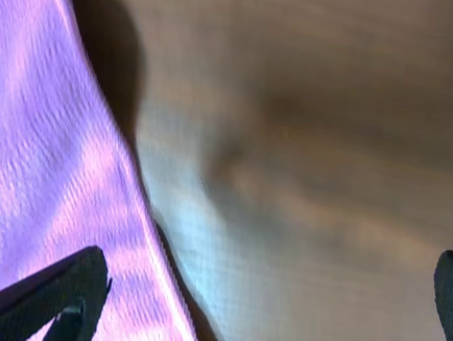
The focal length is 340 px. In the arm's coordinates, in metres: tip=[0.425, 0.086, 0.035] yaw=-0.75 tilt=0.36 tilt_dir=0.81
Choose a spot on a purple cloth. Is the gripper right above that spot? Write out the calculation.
Purple cloth: at (39, 198)
Where the gripper would land: (266, 227)
Error right in the picture ≈ -0.095 m
Error up in the picture ≈ 0.011 m
Picture right, in the arm's axes = (cos(yaw), sin(yaw)) = (cos(-0.75), sin(-0.75)) = (0.732, -0.682)
Picture up, in the arm's axes = (-sin(yaw), cos(yaw)) = (0.682, 0.732)
Move = error right * picture right + error up * picture up = -0.095 * (0.732, -0.682) + 0.011 * (0.682, 0.732) = (-0.062, 0.073) m
Goal = tip + move = (0.425, 0.086) + (-0.062, 0.073) = (0.363, 0.159) m
Length of the move = sqrt((-0.062)^2 + 0.073^2) = 0.096 m
Lined up (within 0.02 m)? 0.096 >= 0.02, so no
